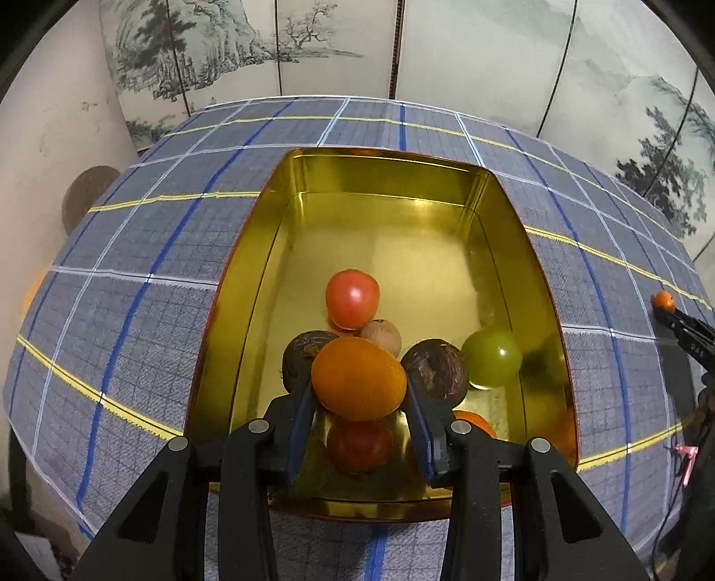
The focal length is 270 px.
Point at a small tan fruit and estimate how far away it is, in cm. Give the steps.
Location: (384, 335)
Endpoints: (367, 324), (402, 345)
Size in pixels = √((402 - 367)² + (345 - 324)²) = 41 px
Actual size ≈ 2.1 cm
Depth = focal length × actual size / size in pixels = 270 × 2.1 / 41 = 13.8 cm
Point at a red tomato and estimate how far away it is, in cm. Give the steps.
Location: (352, 298)
Endpoints: (325, 301), (379, 301)
Size in pixels = 379 - 325 = 54 px
Actual size ≈ 3.0 cm
Depth = focal length × actual size / size in pixels = 270 × 3.0 / 54 = 15.0 cm
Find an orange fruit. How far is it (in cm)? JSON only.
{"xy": [357, 378], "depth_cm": 9.6}
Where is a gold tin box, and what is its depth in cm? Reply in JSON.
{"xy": [250, 286], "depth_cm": 16.1}
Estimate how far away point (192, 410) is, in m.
0.09
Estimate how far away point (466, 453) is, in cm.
6.3
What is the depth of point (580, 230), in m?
0.24
